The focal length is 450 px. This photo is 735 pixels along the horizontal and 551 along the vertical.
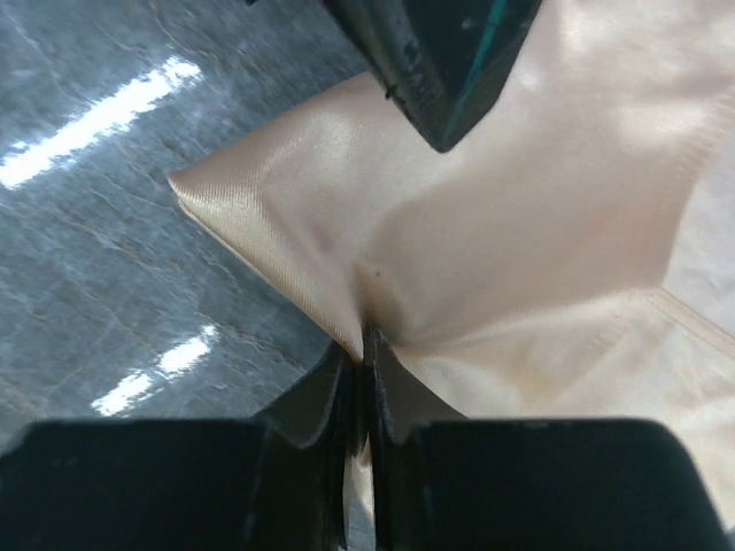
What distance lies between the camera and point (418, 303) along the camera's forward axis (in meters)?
0.151

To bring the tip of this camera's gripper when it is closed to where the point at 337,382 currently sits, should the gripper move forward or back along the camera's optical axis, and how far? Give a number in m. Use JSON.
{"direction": "back", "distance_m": 0.051}

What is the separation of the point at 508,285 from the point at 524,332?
0.068ft

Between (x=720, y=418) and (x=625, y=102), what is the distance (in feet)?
0.469

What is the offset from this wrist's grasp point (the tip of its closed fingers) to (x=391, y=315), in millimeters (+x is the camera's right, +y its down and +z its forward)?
(10, -8, 1)

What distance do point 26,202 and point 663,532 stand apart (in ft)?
0.505

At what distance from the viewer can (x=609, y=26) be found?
14.3 cm

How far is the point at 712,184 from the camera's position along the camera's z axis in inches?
6.52

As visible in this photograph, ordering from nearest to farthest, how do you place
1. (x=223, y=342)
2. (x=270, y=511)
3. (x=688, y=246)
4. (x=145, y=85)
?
(x=270, y=511), (x=145, y=85), (x=223, y=342), (x=688, y=246)

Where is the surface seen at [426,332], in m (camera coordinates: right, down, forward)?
(0.021, 0.019, 0.156)

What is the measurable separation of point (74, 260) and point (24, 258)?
13mm

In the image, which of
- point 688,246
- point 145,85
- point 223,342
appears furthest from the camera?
point 688,246

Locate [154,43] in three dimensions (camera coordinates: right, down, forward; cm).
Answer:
(-5.8, -6.5, 12.3)

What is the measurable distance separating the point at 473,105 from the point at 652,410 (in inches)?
6.95

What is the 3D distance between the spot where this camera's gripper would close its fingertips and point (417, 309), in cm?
2.2

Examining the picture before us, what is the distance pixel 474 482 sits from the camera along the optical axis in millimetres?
31

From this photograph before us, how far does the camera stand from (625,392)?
17.9 cm

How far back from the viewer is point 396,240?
0.145 meters

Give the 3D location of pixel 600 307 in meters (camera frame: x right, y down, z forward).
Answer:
(0.089, 0.011, 0.169)

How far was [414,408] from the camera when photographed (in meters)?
0.083

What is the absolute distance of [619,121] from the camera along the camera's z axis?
0.152m

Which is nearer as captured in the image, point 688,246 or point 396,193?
point 396,193

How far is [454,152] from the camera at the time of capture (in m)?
0.142

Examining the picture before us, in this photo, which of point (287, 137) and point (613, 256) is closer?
point (287, 137)

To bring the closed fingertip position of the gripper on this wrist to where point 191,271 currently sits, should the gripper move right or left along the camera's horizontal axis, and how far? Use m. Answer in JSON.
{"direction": "left", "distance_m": 0.052}
